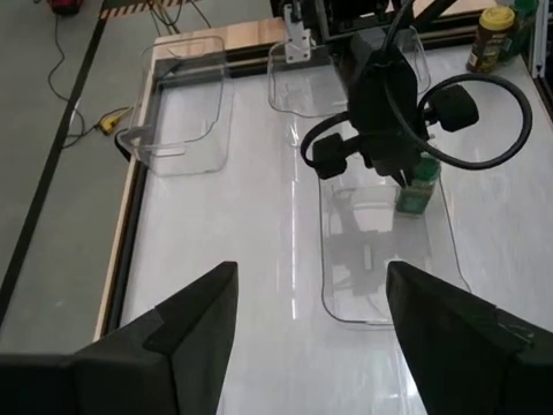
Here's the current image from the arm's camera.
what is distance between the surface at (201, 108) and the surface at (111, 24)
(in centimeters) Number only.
227.5
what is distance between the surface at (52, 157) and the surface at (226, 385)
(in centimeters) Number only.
195.8
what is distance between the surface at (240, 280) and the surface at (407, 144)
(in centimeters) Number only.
33.2
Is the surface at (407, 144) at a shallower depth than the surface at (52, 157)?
yes
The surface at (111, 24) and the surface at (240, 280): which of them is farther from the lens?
surface at (111, 24)
